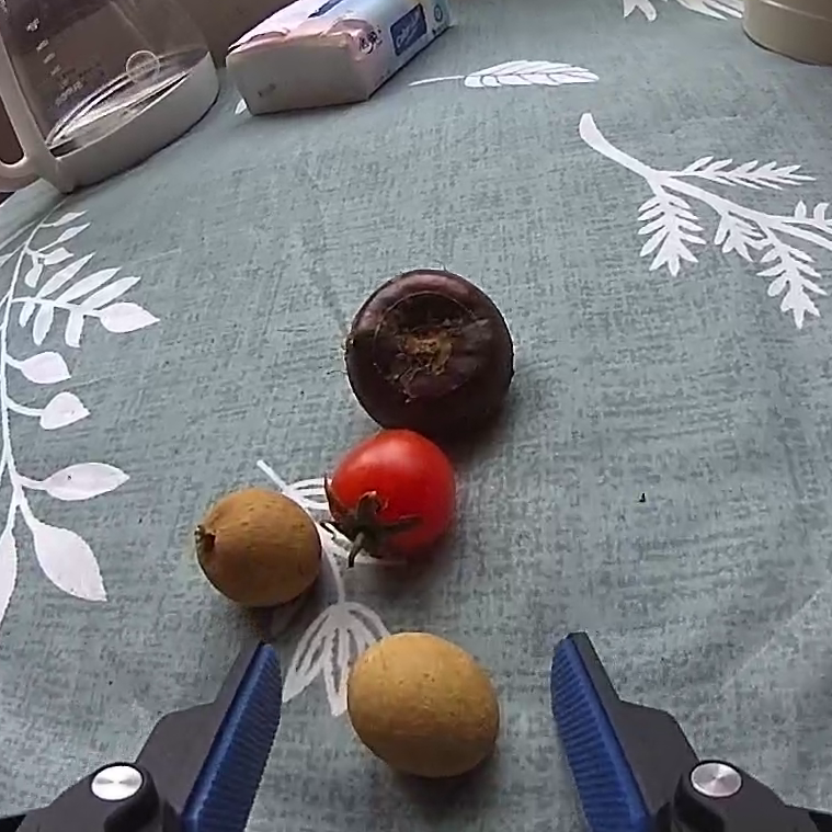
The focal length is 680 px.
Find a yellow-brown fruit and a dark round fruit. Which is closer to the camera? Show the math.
Yellow-brown fruit: pixel (424, 713), depth ≈ 10.8 cm
Dark round fruit: pixel (431, 346), depth ≈ 15.9 cm
Compare the depths: 10.8 < 15.9
Answer: yellow-brown fruit
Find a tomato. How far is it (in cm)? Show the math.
Location: (388, 490)
Endpoints: (328, 497), (455, 489)
Size in the image = √((455 − 328)² + (497 − 489)²) = 127 px
Real size ≈ 2.7 cm
Depth = focal length × real size / size in the image = 680 × 2.7 / 127 = 14.5 cm
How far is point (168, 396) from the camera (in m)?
0.214
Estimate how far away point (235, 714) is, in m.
0.095
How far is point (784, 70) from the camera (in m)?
0.241
